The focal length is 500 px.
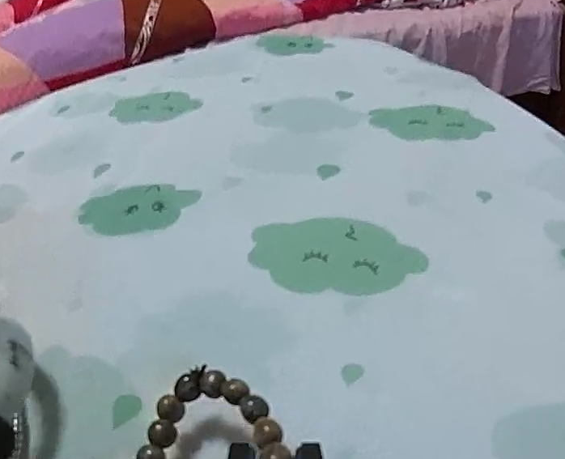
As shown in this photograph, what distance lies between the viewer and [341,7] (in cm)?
107.2

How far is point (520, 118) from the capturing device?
0.892 feet

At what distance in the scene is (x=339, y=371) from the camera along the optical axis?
154 millimetres

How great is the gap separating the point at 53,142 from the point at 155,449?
0.265 meters

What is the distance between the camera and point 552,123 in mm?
1406

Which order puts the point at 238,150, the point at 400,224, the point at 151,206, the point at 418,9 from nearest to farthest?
the point at 400,224 → the point at 151,206 → the point at 238,150 → the point at 418,9

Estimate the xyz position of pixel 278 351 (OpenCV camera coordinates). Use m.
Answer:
(-0.001, 0.041, 0.164)

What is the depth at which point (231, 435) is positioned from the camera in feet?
0.460

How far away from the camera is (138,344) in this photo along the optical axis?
0.174 m

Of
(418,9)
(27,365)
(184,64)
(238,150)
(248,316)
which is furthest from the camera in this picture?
(418,9)

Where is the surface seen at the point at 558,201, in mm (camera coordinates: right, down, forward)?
(128, -19, 208)

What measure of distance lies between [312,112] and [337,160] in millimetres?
59

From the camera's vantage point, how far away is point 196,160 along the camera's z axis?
27.1 cm

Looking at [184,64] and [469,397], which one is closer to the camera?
[469,397]

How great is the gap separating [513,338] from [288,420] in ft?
0.266

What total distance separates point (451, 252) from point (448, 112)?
0.410 feet

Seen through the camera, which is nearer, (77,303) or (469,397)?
(469,397)

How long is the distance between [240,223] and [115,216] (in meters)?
0.068

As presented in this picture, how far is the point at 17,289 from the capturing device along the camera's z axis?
0.210m

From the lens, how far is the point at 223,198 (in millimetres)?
239

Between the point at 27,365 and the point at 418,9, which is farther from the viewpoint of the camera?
the point at 418,9

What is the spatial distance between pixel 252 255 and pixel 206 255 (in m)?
0.020

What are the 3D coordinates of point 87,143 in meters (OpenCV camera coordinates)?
(-0.127, -0.061, 0.311)
